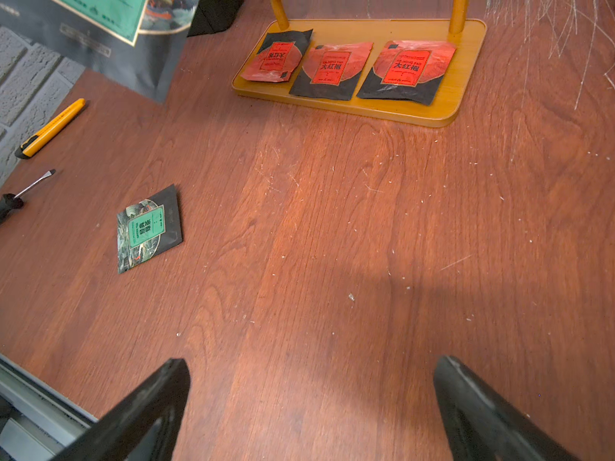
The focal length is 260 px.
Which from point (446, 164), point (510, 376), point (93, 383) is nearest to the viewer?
point (510, 376)

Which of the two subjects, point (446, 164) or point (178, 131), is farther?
point (178, 131)

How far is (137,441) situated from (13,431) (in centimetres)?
34.9

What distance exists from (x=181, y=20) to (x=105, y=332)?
295mm

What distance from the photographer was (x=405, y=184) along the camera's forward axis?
0.25 m

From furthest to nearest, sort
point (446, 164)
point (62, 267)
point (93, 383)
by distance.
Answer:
point (62, 267) → point (93, 383) → point (446, 164)

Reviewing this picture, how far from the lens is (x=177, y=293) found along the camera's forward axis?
0.28 metres

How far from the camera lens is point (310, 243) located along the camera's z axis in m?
0.25

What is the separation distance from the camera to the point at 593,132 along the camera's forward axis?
0.710 ft

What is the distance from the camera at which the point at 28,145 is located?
49.4 centimetres

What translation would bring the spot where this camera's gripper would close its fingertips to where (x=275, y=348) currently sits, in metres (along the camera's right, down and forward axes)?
(-0.031, 0.046, 0.131)

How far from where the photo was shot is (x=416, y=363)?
0.19 m

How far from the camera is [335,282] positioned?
23.3 centimetres

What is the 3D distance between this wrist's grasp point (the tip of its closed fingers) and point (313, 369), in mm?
128

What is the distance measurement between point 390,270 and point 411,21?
293mm

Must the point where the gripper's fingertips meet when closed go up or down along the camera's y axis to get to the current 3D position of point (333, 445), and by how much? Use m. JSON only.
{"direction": "down", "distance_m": 0.096}

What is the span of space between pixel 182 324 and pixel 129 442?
0.21 meters

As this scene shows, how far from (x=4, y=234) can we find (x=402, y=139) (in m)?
0.61

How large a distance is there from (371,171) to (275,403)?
8.46 inches

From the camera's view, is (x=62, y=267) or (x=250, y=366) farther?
(x=62, y=267)

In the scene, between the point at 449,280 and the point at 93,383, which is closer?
the point at 449,280

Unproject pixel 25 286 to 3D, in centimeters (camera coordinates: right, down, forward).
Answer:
(-37.9, 7.1, 35.7)

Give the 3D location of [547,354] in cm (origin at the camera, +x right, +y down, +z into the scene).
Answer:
(16.3, 7.8, 17.3)

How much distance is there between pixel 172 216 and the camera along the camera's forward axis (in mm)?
318

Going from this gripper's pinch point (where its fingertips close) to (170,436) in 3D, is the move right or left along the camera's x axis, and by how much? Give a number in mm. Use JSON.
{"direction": "left", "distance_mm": 47}

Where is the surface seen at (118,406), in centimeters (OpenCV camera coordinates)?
(-5.2, 4.5, 7.3)

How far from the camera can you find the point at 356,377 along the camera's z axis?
0.658 feet
